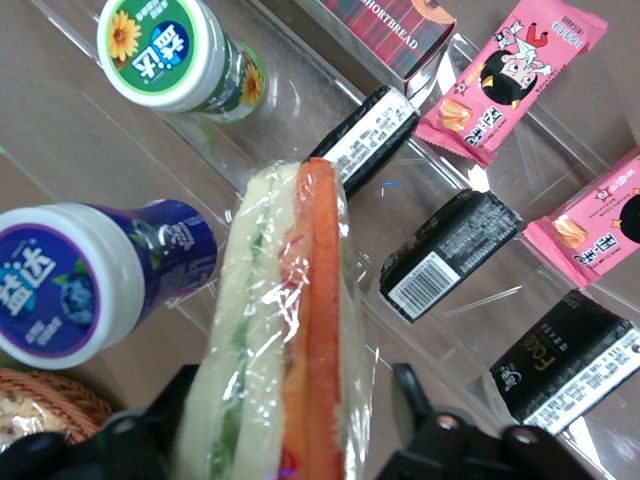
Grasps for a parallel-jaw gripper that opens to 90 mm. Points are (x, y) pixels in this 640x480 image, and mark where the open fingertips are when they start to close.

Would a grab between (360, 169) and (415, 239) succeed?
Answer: No

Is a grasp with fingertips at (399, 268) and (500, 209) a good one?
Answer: No

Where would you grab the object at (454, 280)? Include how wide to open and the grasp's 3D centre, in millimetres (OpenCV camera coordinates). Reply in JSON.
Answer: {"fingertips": [[402, 220], [466, 284]], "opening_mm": 51, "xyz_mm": [62, 7, 218]}

